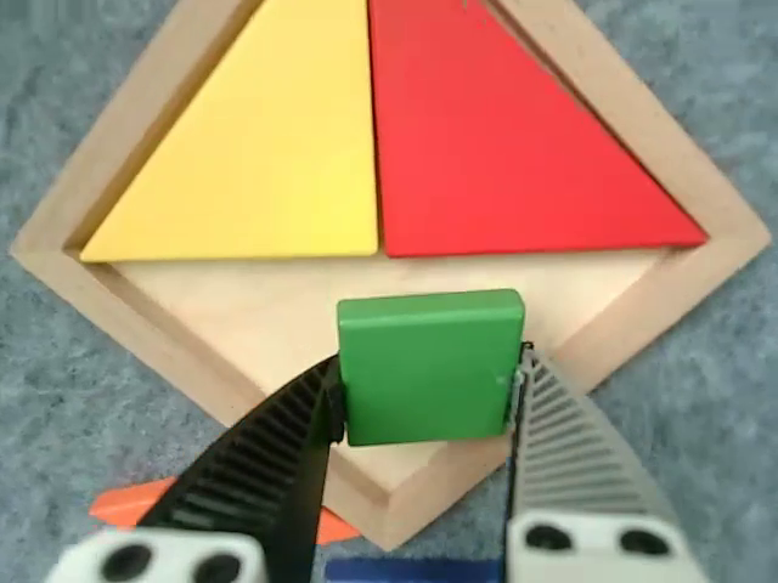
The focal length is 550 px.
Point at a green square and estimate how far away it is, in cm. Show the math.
Position in the image: (429, 363)
Edges: (341, 374), (516, 361)
Span in pixels = sqrt((516 - 341)**2 + (374 - 361)**2) = 175 px
Real span ~ 3.7 cm
Distance = focal length * real span / span in pixels = 550 * 3.7 / 175 = 11.6 cm
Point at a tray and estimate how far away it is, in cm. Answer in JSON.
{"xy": [49, 254], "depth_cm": 12.6}
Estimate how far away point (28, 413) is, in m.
0.152
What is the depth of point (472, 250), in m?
0.118
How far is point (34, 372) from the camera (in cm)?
14.7
